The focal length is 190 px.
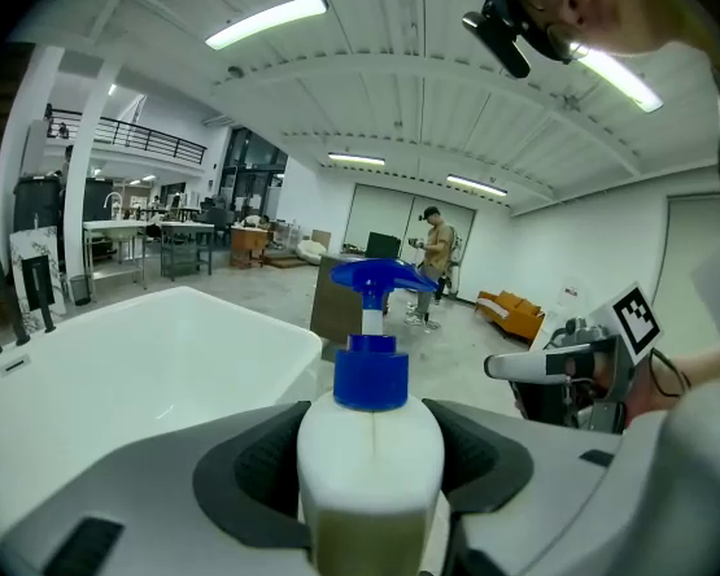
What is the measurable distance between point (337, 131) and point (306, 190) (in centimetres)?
232.1

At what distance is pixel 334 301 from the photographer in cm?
128.2

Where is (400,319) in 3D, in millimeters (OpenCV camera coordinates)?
(573, 451, 2728)

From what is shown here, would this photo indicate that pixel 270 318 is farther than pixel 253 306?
No

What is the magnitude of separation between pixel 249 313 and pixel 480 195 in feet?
19.09

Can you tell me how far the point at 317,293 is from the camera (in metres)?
1.29

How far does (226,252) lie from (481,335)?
4.80 meters

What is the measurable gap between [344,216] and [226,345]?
17.201ft

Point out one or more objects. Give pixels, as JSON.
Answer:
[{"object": "bottle", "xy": [371, 458]}]

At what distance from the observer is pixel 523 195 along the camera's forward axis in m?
3.42

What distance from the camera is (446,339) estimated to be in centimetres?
237.1

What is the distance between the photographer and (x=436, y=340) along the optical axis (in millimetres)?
2274

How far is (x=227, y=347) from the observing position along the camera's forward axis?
55.4cm

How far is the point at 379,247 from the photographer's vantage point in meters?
2.49

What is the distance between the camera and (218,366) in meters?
0.55

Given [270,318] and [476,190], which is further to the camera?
[476,190]

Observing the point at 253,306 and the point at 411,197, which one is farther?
the point at 411,197

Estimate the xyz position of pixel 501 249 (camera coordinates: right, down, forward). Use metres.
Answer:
(3.853, -1.110, 4.662)
